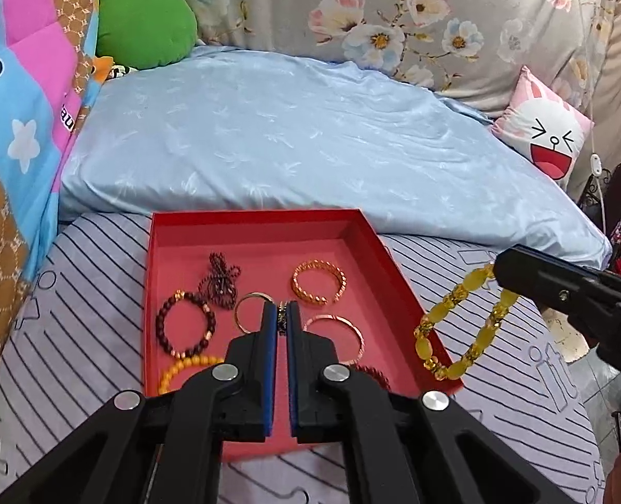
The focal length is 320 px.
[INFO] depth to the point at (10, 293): 205 mm
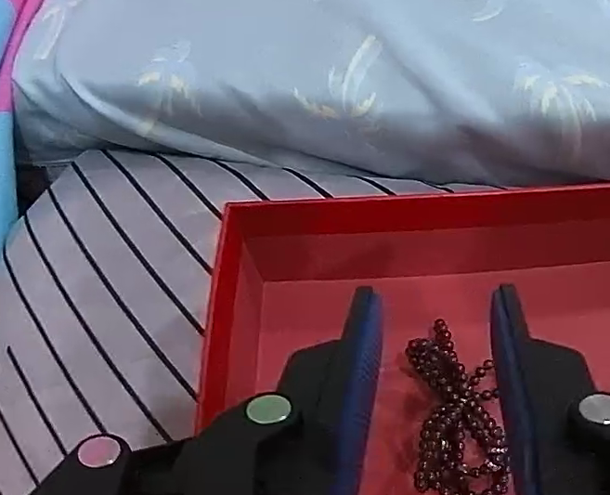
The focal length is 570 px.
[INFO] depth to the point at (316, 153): 236 mm
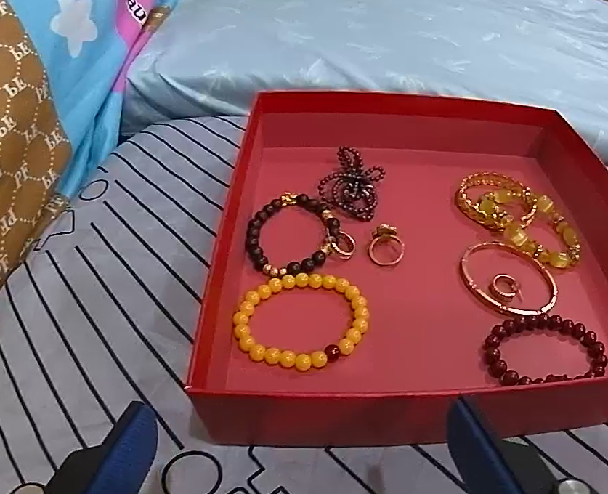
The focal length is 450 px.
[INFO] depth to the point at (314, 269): 245 mm
